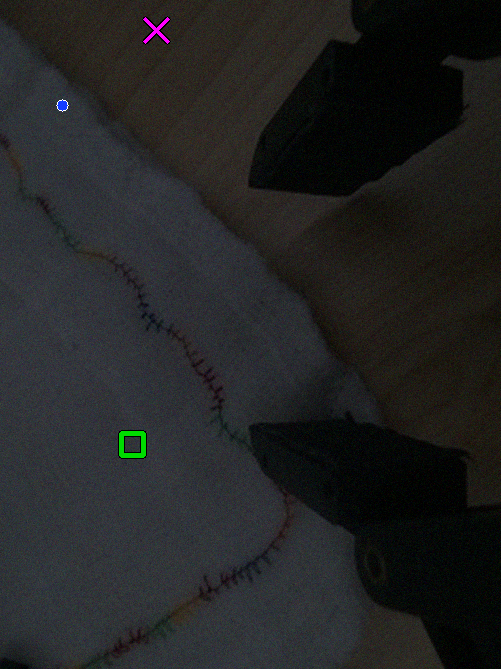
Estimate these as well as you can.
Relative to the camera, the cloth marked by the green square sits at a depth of 10.7 centimetres.
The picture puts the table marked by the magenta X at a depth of 13.9 centimetres.
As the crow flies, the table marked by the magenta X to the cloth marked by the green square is 12.0 centimetres.
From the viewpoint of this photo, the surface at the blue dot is 13.9 centimetres away.
